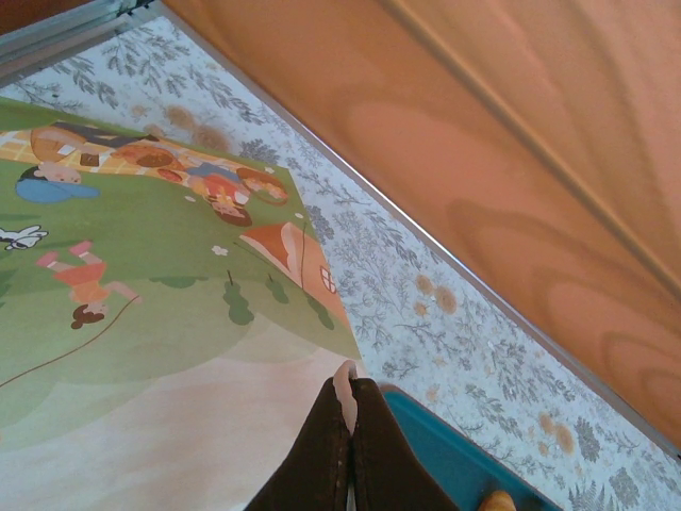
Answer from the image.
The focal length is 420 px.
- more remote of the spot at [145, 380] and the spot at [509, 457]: the spot at [509, 457]
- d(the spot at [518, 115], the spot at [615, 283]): 0.294 m
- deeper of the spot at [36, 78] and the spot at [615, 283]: the spot at [615, 283]
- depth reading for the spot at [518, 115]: 0.479 m
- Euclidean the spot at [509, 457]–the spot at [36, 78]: 0.645 m
